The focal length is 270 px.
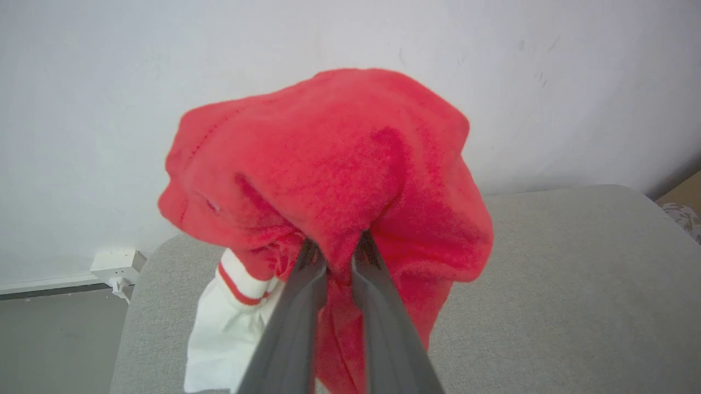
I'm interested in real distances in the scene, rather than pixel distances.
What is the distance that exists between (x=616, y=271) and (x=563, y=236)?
0.101 metres

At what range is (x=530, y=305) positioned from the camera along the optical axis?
39.5 centimetres

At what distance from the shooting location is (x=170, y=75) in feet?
1.197

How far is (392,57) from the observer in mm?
389

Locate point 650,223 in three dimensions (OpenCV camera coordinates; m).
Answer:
(0.720, 0.082, 0.607)

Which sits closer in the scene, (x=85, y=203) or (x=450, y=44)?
(x=450, y=44)

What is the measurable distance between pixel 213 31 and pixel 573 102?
61.4 cm

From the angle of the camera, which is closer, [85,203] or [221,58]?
[221,58]

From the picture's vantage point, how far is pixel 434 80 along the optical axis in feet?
1.396

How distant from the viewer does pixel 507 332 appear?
1.183 ft

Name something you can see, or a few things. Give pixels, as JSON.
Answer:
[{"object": "red-striped cuff", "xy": [240, 285]}]

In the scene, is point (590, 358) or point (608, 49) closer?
point (590, 358)

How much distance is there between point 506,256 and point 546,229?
14.5 centimetres

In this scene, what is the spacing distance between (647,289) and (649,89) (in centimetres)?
38.0

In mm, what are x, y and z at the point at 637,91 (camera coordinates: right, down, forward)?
(559, -190, 492)

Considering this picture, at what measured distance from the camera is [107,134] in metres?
0.416

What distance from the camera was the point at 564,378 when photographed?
0.329 metres

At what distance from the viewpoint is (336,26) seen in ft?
1.145
